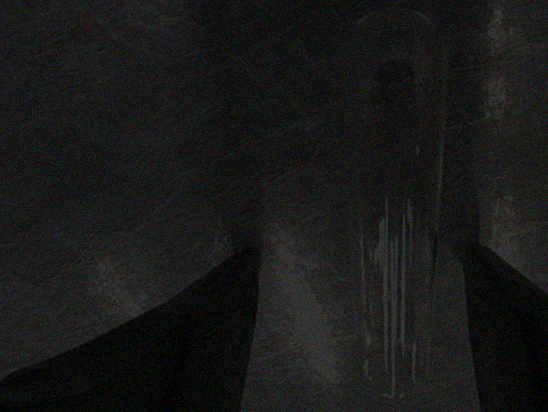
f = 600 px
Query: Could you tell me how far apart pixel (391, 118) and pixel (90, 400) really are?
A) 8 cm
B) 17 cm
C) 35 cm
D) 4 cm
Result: A)
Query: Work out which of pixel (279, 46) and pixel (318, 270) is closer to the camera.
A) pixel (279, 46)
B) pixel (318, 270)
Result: A)
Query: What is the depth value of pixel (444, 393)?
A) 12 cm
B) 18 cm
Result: B)
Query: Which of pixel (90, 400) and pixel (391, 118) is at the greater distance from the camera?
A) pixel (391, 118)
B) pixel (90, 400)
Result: A)
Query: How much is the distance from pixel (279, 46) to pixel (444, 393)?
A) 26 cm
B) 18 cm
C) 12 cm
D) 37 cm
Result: C)
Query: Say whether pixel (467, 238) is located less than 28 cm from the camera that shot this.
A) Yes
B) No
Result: A)
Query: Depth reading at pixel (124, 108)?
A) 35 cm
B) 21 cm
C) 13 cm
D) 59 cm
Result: C)
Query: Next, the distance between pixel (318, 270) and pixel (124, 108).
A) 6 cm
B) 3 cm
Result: A)
